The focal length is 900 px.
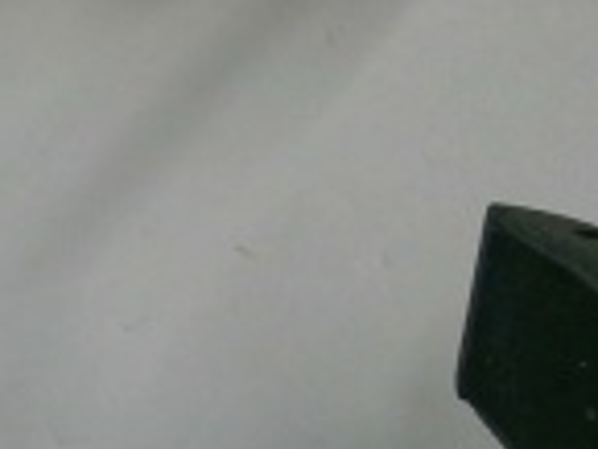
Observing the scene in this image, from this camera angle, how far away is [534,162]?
168 millimetres

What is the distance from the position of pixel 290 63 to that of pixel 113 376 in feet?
0.26

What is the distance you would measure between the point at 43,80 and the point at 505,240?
135mm

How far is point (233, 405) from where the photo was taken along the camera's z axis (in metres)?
0.14

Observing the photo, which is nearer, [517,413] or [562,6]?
[517,413]

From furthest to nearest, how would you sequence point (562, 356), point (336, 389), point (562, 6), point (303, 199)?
point (562, 6) → point (303, 199) → point (336, 389) → point (562, 356)

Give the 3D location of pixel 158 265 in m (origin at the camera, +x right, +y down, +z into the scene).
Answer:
(-0.026, 0.007, 0.164)

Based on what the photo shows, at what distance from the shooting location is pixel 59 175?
18.4 cm

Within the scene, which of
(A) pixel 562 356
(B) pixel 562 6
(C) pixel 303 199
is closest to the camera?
(A) pixel 562 356

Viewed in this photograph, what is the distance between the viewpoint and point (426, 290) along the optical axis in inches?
6.03

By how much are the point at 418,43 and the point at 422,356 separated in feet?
0.24

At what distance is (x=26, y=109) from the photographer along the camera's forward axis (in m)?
0.20

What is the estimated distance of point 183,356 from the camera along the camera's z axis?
0.15m

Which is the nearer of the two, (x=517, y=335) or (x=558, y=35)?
(x=517, y=335)

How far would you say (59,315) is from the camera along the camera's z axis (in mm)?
160

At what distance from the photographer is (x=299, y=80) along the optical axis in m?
0.19

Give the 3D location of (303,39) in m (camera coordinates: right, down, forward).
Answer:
(0.000, -0.039, 0.199)

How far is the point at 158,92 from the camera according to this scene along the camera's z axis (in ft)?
0.64

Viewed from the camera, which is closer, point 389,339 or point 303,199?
point 389,339

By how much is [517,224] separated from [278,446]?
0.05m

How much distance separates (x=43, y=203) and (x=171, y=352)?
4.9 centimetres

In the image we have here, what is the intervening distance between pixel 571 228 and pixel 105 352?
8.2 cm

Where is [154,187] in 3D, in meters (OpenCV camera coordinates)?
(-0.029, -0.007, 0.178)
